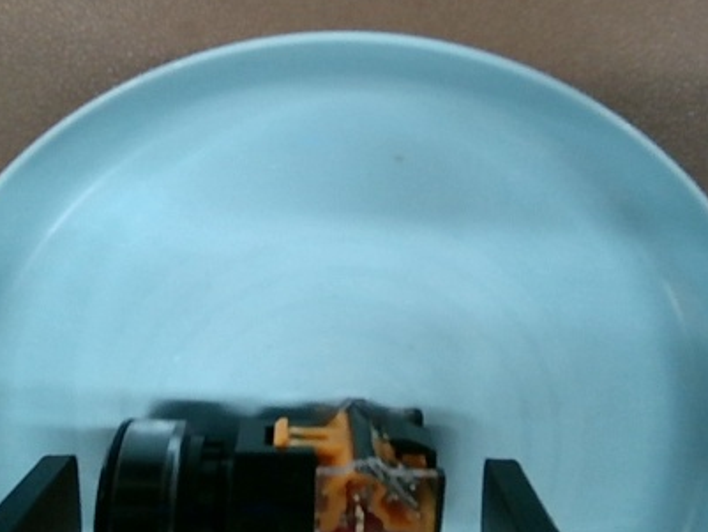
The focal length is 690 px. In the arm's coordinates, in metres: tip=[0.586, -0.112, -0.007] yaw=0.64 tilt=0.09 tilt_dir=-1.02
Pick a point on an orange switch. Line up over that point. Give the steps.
Orange switch: pixel (285, 527)
Going straight down, the gripper lands at: (280, 496)
Error right in the image: about 0.003 m
Error up in the image: about 0.013 m (measured in the arm's xy plane; from this camera angle, the point appears below the landing spot)
Image right, in the arm's axes = (cos(yaw), sin(yaw)) = (cos(0.64), sin(0.64)) = (0.802, 0.597)
Image up, in the arm's axes = (-sin(yaw), cos(yaw)) = (-0.597, 0.802)
Move = error right * image right + error up * image up = 0.003 * (0.802, 0.597) + 0.013 * (-0.597, 0.802) = (-0.005, 0.012) m
New position = tip + move = (0.586, -0.112) + (-0.005, 0.012) = (0.581, -0.100) m
Distance to move = sqrt((-0.005)^2 + 0.012^2) = 0.013 m
Already lined up (within 0.02 m)? 0.013 < 0.02, so yes
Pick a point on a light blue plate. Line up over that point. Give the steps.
Light blue plate: pixel (354, 212)
Going straight down, the gripper lands at: (280, 496)
Error right in the image: about 0.018 m
Error up in the image: about 0.070 m
Image right, in the arm's axes = (cos(yaw), sin(yaw)) = (cos(0.64), sin(0.64)) = (0.802, 0.597)
Image up, in the arm's axes = (-sin(yaw), cos(yaw)) = (-0.597, 0.802)
Move = error right * image right + error up * image up = 0.018 * (0.802, 0.597) + 0.070 * (-0.597, 0.802) = (-0.027, 0.067) m
New position = tip + move = (0.586, -0.112) + (-0.027, 0.067) = (0.559, -0.045) m
Distance to move = sqrt((-0.027)^2 + 0.067^2) = 0.072 m
Already lined up (within 0.02 m)? 0.072 >= 0.02, so no
